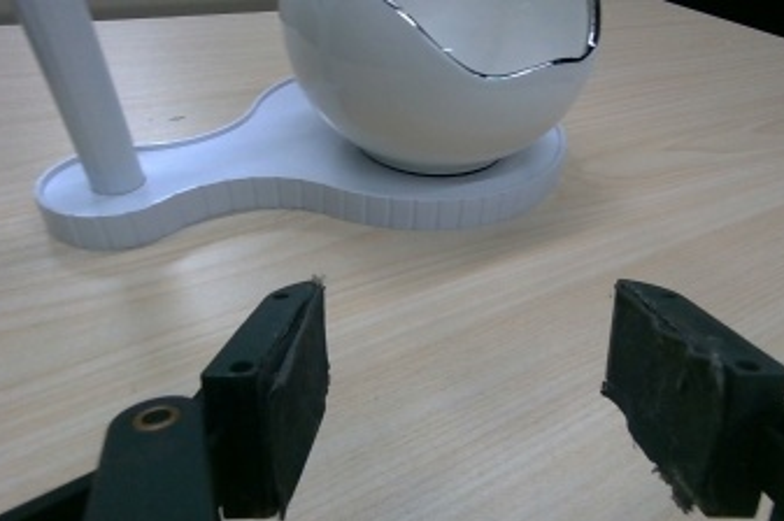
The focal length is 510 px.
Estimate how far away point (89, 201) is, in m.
0.19
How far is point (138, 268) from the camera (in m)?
0.18
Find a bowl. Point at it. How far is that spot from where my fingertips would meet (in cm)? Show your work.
Where the fingertips would meet: at (470, 313), depth: about 11.4 cm
Bowl: at (443, 80), depth: about 17.2 cm
Ahead = object depth - fingertip depth = 17.2 - 11.4 = 5.8 cm
Right of the fingertips: about -0.4 cm
Down from the fingertips: about -7.6 cm
Total distance = sqrt(ahead^2 + right^2 + down^2) = sqrt(5.8^2 + (-0.4)^2 + (-7.6)^2) = 9.6 cm
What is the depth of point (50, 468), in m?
0.13
